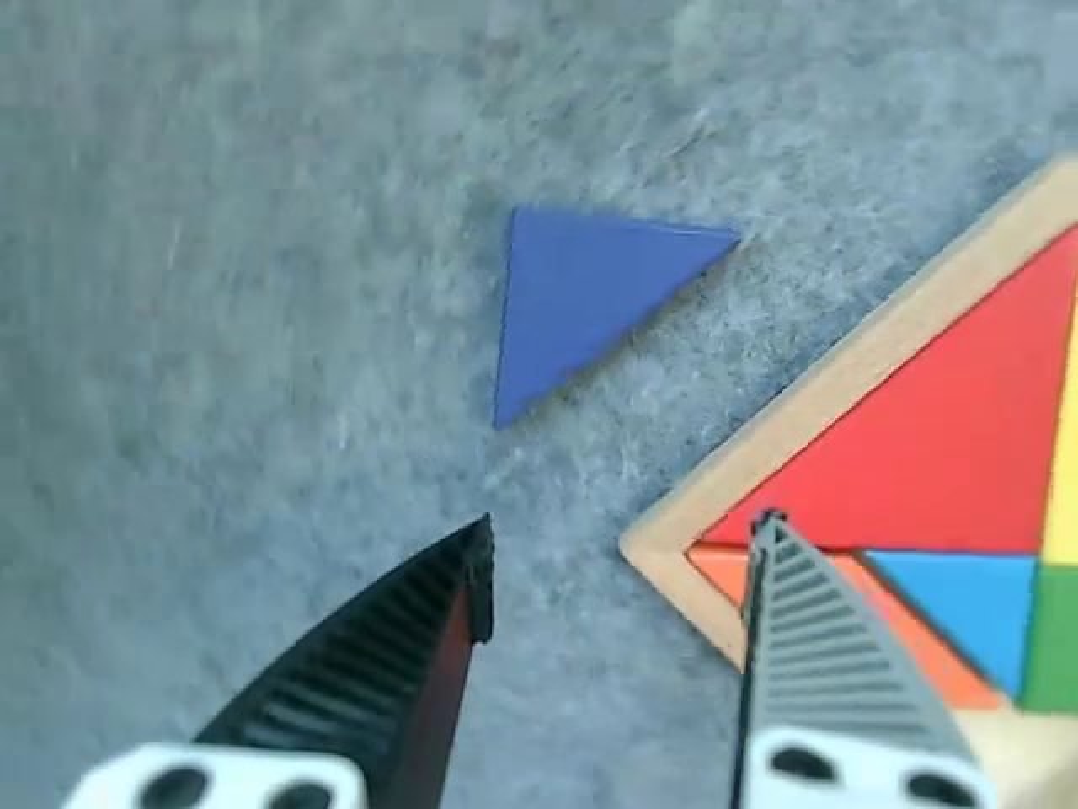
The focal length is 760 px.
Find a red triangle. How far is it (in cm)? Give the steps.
Pixel: (937, 462)
Edge pixels: (886, 379), (1030, 552)
Size in the image = √((1030 − 886)² + (552 − 379)²) = 225 px
Actual size ≈ 4.8 cm
Depth = focal length × actual size ÷ size in the image = 760 × 4.8 ÷ 225 = 16.2 cm
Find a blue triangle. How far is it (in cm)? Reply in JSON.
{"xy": [590, 277], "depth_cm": 15.5}
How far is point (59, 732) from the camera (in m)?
0.210
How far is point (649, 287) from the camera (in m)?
0.154
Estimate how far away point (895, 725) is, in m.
0.077
